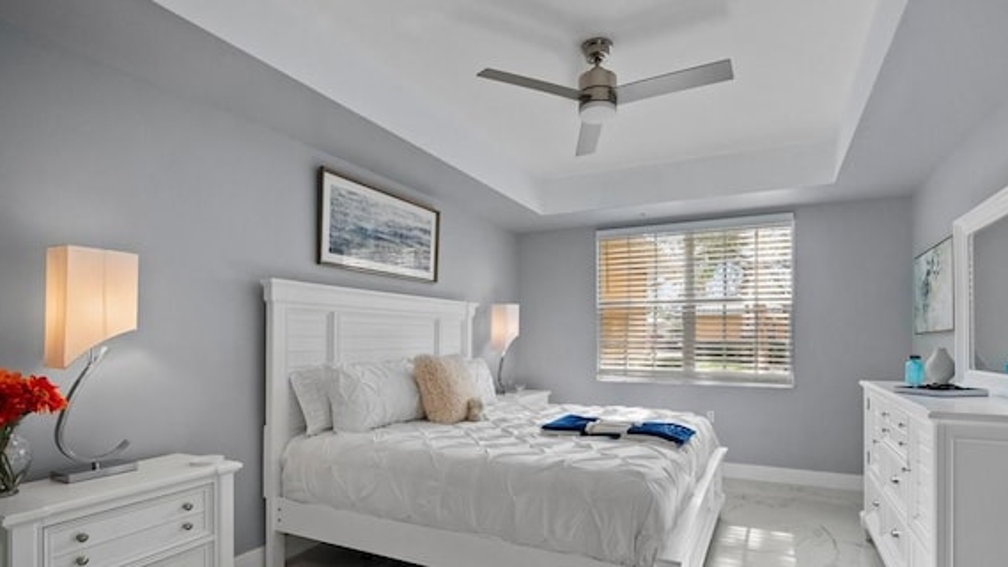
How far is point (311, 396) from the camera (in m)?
2.938
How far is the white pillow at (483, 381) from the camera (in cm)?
381.4
